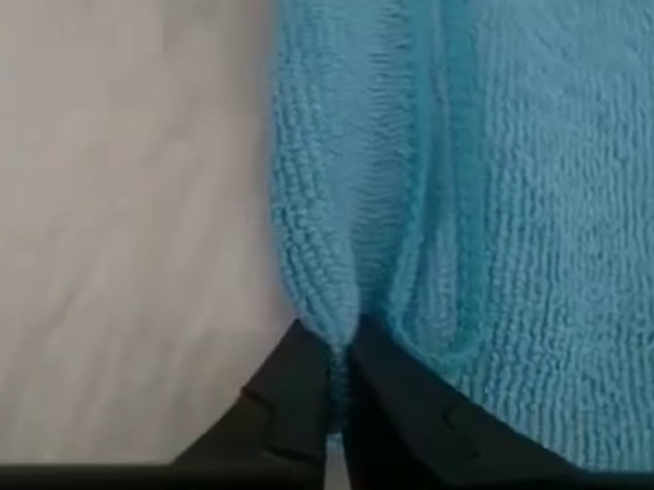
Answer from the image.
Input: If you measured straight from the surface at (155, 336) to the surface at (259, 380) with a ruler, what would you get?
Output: Just about 2.9 centimeters.
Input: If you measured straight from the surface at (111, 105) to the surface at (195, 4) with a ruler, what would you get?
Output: Just about 2.5 centimeters.
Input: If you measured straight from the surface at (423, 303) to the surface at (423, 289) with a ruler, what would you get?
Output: Just about 0.3 centimeters.
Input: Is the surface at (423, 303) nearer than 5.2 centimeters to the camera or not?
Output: no
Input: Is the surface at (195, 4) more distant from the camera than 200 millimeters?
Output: no
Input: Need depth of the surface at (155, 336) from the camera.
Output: It's about 9.8 centimeters away.
